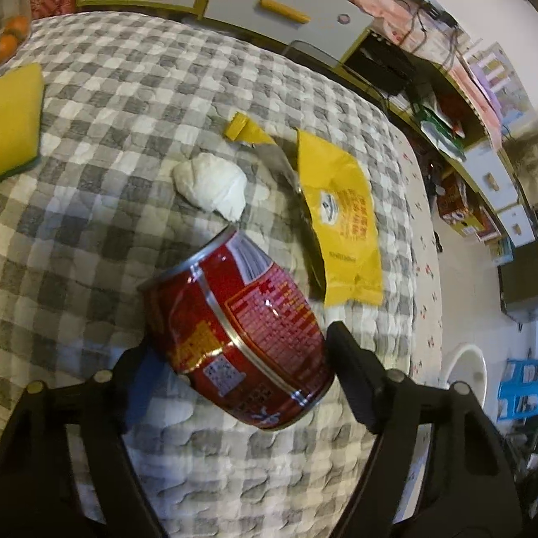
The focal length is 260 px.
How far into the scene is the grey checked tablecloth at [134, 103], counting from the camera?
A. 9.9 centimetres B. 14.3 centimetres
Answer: B
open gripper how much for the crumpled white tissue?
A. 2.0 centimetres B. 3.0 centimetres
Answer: B
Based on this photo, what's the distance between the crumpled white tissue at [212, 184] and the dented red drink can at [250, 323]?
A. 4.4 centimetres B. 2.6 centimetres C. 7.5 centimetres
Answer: C
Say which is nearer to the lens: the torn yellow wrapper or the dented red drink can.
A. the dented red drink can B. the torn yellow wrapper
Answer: A
